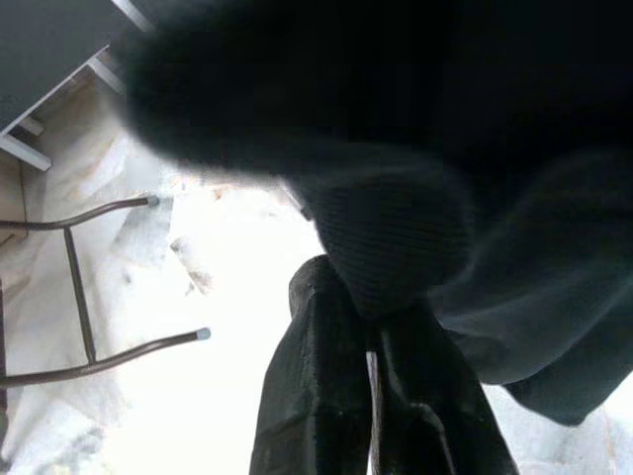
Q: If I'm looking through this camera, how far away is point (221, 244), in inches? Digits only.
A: 38.8
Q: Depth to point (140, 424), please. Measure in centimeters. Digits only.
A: 87.2
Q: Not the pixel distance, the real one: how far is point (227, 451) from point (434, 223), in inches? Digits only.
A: 33.7
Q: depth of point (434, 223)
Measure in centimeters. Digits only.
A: 6.5
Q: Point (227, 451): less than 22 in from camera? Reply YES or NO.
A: NO.
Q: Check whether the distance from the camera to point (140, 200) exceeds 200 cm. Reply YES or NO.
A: NO.
